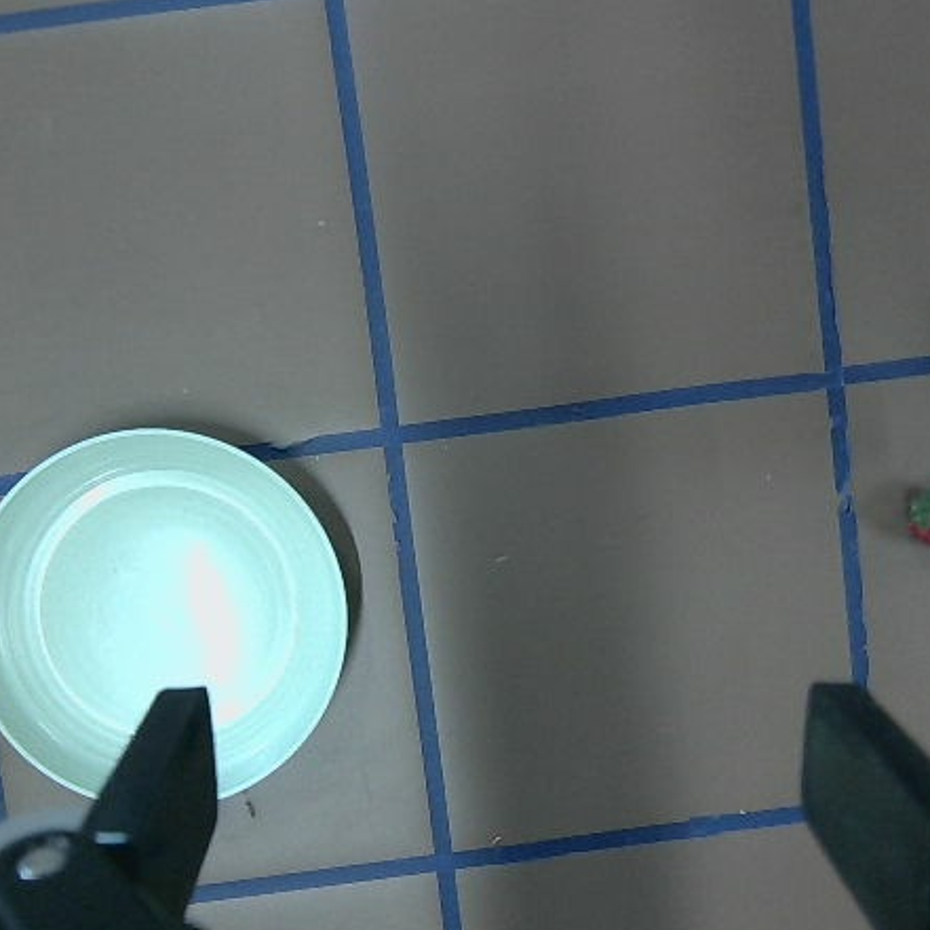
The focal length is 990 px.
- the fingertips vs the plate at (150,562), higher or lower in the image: lower
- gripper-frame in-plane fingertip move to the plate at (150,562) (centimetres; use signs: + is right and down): (-17.0, 8.4)
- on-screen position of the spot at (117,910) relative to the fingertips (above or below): below
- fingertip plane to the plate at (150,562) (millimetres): 346
